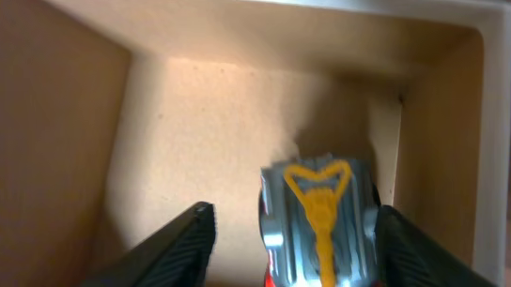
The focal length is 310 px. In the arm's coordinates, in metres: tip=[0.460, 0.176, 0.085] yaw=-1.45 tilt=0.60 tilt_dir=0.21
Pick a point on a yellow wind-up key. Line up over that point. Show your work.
Yellow wind-up key: pixel (319, 199)
Spot straight below the gripper: (296, 216)
Gap right in the picture ~ 0.009 m
Gap up in the picture ~ 0.007 m
Picture right, in the arm's axes = (cos(yaw), sin(yaw)) = (cos(-1.45), sin(-1.45)) = (0.121, -0.993)
Picture up, in the arm's axes = (-sin(yaw), cos(yaw)) = (0.993, 0.121)
Move = gap right * picture right + gap up * picture up = 0.009 * (0.121, -0.993) + 0.007 * (0.993, 0.121) = (0.008, -0.008) m
Target = tip + move = (0.460, 0.176) + (0.008, -0.008) = (0.468, 0.168) m
Distance to move = sqrt(0.008**2 + (-0.008)**2) = 0.011 m
Already lined up (within 0.02 m)? 0.011 < 0.02, so yes
